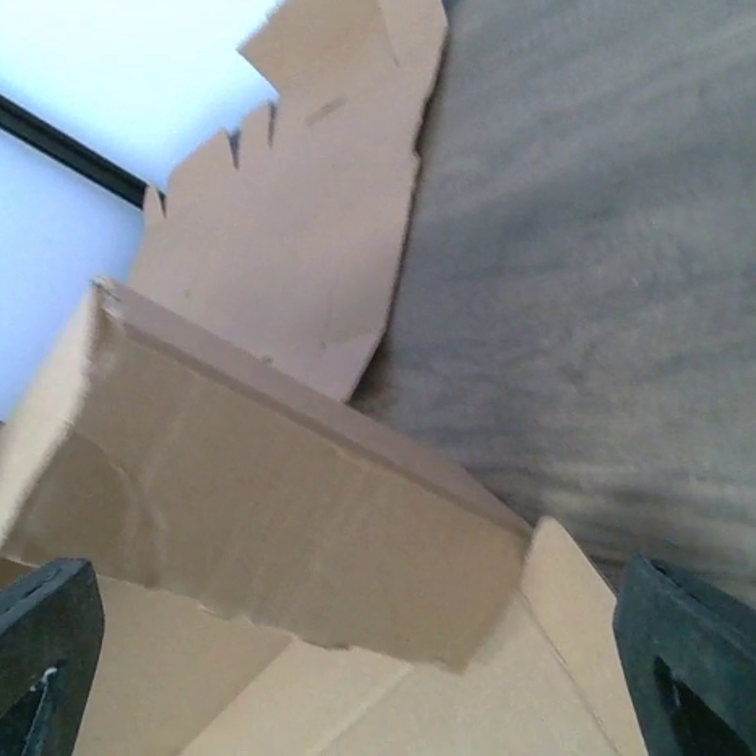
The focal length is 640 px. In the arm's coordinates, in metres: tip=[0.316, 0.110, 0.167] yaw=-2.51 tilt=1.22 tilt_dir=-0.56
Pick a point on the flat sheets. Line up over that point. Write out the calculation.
Flat sheets: pixel (305, 239)
Going straight down, the gripper lands at: (743, 707)
Gap right in the image: about -0.209 m
Gap up in the image: about 0.351 m
Image right, in the arm's axes = (cos(yaw), sin(yaw)) = (cos(-2.51), sin(-2.51)) = (-0.807, -0.590)
Image up, in the arm's axes = (-sin(yaw), cos(yaw)) = (0.590, -0.807)
Move = gap right * image right + gap up * image up = -0.209 * (-0.807, -0.590) + 0.351 * (0.590, -0.807) = (0.376, -0.160) m
New position = tip + move = (0.316, 0.110) + (0.376, -0.160) = (0.692, -0.050) m
Length of the move = sqrt(0.376^2 + (-0.160)^2) = 0.409 m
Lined up already (within 0.02 m)? 0.409 >= 0.02, so no
